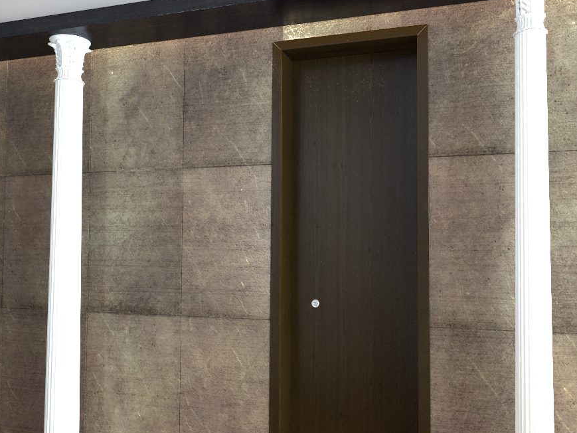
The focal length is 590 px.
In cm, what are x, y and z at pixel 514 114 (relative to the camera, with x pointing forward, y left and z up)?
(339, -129, 58)

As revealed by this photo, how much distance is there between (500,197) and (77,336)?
2855 mm

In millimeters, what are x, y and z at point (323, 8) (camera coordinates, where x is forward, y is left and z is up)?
(3553, -210, 1244)

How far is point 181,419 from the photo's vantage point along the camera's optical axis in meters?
3.91

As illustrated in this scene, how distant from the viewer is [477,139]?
135 inches

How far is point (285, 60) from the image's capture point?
391cm

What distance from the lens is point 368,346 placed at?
12.4 ft

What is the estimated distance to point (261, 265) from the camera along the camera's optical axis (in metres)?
3.80

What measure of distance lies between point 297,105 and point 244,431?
7.19 ft

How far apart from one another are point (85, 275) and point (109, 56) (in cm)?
159

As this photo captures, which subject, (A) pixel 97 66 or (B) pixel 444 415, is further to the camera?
(A) pixel 97 66

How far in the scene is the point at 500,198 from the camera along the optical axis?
338 centimetres

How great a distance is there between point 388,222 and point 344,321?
2.32 feet

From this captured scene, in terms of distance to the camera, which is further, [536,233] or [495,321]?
[495,321]

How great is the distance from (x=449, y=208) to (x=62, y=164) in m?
2.53

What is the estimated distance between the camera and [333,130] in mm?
3955

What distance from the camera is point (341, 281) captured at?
387 cm

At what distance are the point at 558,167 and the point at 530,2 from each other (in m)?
0.89

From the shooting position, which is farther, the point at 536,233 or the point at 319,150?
the point at 319,150

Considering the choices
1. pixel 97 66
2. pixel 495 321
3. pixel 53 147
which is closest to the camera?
pixel 495 321

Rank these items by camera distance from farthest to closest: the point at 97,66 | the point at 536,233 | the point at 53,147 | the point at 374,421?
1. the point at 97,66
2. the point at 53,147
3. the point at 374,421
4. the point at 536,233

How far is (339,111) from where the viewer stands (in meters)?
3.95

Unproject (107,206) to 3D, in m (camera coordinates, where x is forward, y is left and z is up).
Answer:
(4.19, 1.29, 0.07)
